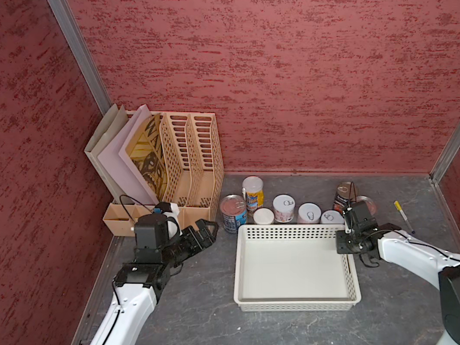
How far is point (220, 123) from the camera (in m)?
1.086
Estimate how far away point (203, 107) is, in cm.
103.5
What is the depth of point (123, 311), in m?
0.503
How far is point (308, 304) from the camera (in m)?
0.853
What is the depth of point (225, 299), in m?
0.910
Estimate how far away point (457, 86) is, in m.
0.984
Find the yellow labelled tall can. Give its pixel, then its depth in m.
(252, 185), 1.011 m
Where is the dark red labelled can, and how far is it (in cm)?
(345, 190), 104.8 cm
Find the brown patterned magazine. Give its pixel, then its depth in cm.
(145, 151), 99.0 cm
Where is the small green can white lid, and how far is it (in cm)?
(330, 217), 103.0 cm
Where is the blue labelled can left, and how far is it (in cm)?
(232, 208), 99.0 cm
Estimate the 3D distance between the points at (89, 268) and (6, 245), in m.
0.323
